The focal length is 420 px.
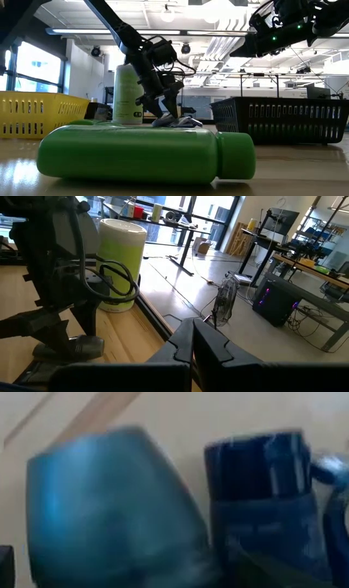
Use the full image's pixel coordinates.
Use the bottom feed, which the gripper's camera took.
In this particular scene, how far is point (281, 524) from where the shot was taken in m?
0.120

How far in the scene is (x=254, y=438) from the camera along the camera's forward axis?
0.120 m

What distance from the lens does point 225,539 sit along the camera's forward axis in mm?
122

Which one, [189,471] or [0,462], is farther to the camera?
[189,471]

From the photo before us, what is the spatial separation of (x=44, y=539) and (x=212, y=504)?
0.176 ft

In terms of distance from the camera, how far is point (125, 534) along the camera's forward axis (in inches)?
3.63

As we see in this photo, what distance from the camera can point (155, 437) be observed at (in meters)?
0.141

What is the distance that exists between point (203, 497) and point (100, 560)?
0.197ft

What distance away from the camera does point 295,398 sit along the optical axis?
0.533 ft

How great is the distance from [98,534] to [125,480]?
1.4cm

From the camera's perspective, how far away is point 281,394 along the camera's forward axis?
16.1 cm

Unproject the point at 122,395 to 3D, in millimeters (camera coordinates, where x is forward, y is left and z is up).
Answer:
(140, 18, 32)

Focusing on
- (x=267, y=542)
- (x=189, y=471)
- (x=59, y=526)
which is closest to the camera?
(x=59, y=526)

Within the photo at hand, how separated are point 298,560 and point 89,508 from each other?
62 mm

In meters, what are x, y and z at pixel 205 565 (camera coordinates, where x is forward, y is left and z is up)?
(0.100, -0.007, -0.018)

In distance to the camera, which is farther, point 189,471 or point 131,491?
point 189,471

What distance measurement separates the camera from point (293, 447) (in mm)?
122
